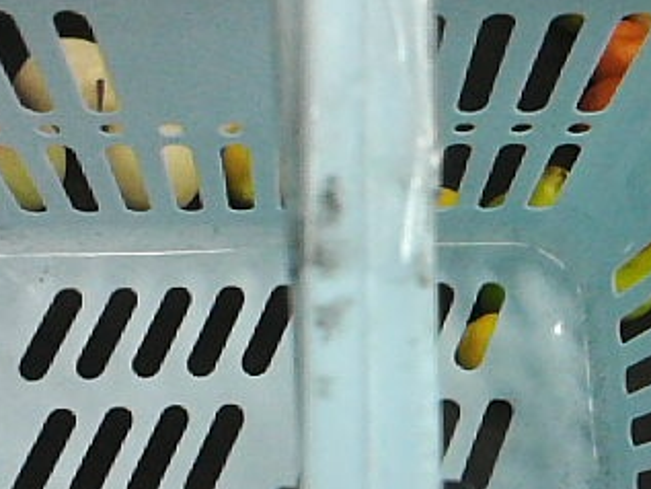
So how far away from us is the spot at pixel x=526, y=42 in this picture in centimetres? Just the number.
25.2

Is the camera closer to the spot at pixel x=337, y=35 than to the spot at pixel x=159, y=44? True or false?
true

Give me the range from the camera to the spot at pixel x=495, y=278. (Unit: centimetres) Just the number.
34.7

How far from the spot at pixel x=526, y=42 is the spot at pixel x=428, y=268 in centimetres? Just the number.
17.2

